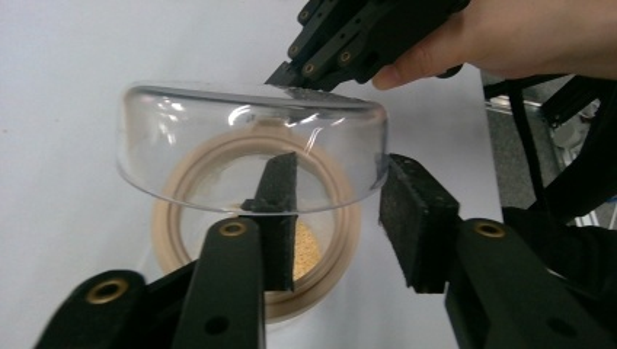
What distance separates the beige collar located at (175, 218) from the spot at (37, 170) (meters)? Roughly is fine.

0.18

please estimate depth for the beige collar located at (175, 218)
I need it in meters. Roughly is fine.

0.10

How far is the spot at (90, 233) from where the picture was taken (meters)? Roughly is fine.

0.20

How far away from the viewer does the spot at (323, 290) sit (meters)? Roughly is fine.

0.11

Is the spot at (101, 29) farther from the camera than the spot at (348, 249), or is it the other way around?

spot at (101, 29)

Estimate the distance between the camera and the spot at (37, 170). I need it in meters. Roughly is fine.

0.21

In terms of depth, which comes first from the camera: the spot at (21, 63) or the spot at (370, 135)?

spot at (370, 135)

